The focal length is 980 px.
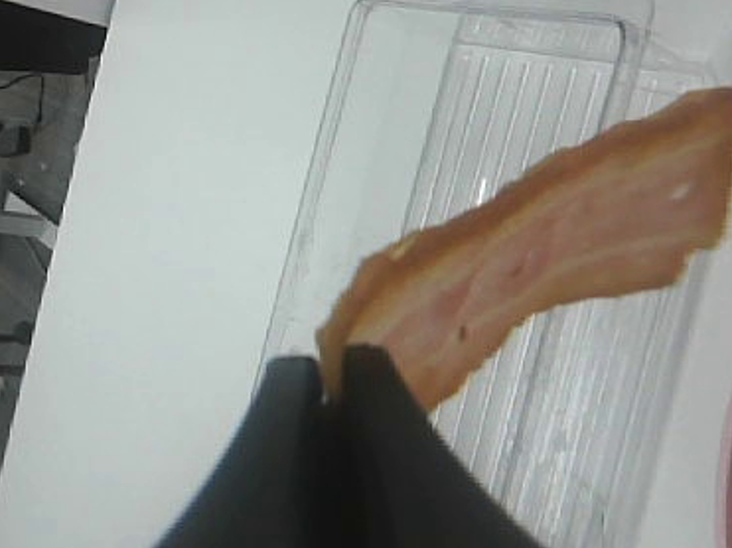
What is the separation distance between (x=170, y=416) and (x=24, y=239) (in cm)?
210.4

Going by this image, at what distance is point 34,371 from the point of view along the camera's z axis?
0.649 meters

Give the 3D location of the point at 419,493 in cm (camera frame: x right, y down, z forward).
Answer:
(0.4, 1.9, 8.7)

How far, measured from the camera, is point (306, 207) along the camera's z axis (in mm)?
391

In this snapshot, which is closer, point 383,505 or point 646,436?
point 383,505

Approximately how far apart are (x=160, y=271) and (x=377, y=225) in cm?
17.8

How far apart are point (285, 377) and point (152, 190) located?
18.07 inches

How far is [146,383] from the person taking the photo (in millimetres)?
536

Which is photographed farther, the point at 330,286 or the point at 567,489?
the point at 330,286

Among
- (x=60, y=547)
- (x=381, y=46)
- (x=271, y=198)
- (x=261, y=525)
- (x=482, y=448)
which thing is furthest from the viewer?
(x=60, y=547)

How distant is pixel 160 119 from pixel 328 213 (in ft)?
0.580

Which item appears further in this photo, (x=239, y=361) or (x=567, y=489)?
(x=239, y=361)

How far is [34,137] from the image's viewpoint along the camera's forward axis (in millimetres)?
2486

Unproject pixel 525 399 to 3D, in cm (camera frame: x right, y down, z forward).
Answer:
(5.3, 4.1, 34.0)

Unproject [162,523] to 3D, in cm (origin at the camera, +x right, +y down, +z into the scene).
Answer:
(-10.3, 12.5, 51.1)

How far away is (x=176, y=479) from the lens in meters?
0.504

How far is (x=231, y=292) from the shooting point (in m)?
0.483

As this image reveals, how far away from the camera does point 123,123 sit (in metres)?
0.591

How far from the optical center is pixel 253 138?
18.95 inches

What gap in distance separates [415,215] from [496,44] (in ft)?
0.242

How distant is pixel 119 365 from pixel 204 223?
10.9 cm

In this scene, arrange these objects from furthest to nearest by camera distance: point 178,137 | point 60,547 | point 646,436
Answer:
point 60,547
point 178,137
point 646,436

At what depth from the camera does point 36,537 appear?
2.033 ft
